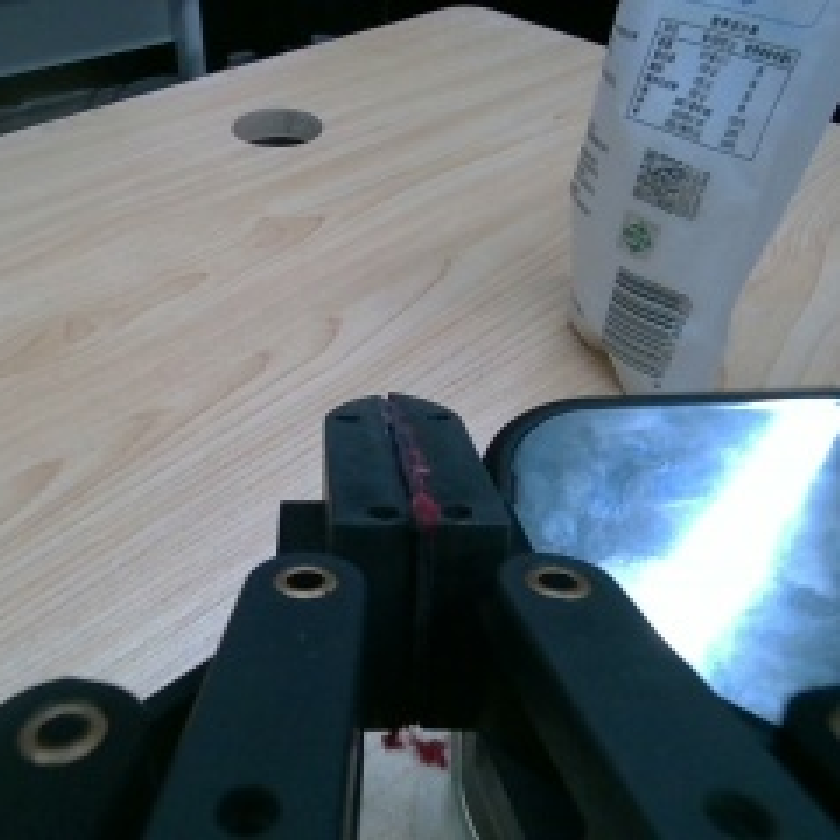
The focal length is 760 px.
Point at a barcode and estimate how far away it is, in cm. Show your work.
Pixel: (649, 309)
Endpoints: (608, 312), (677, 338)
Span in the image = √((677 - 608)² + (338 - 312)²) = 74 px
Real span ≈ 2.4 cm
Distance from the camera = focal length · real span / span in the image = 760 · 2.4 / 74 = 24.6 cm
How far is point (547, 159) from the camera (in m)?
0.39
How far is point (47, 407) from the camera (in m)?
0.26
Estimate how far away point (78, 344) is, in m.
0.28
